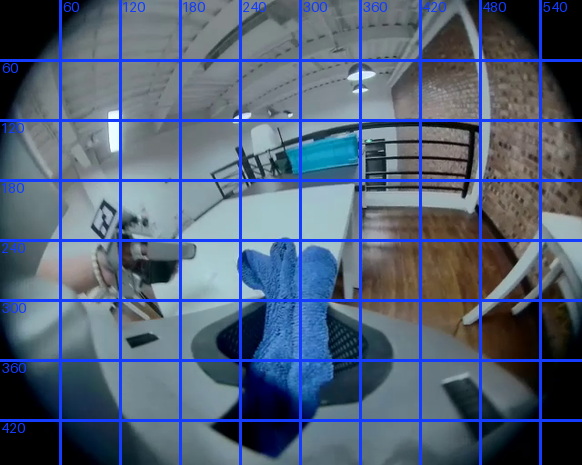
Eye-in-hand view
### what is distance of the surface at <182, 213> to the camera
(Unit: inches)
130.1

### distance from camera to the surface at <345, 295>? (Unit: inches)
33.3

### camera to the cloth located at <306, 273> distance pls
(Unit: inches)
3.5

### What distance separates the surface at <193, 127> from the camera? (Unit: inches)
123.4

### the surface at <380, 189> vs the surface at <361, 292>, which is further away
surface at <380, 189>

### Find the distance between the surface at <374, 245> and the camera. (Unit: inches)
44.3

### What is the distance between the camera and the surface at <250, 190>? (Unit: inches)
32.8

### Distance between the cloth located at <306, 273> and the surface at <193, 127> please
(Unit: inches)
216.4

